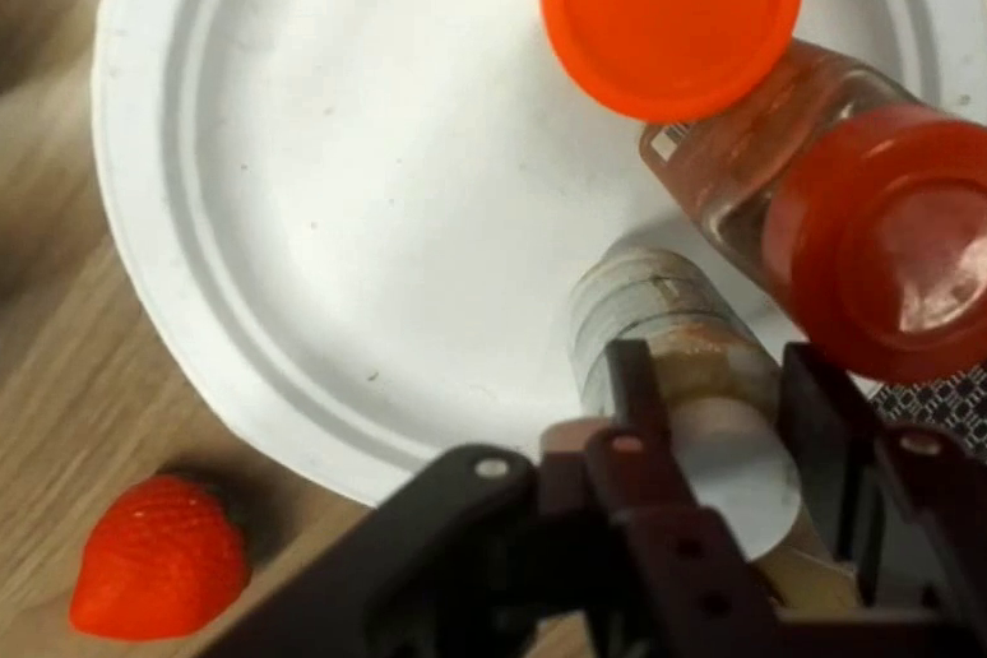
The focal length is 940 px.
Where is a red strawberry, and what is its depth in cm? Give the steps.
Pixel: (165, 552)
Endpoints: (147, 639), (188, 479)
Apparent size = sqrt((188 - 147)^2 + (639 - 479)^2) = 165 px
Actual size ≈ 4.3 cm
Depth = focal length * actual size / apparent size = 940 * 4.3 / 165 = 24.5 cm
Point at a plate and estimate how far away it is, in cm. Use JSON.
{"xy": [374, 185], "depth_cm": 24.7}
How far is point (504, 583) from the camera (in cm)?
11.7
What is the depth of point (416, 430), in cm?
26.7
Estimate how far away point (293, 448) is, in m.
0.255
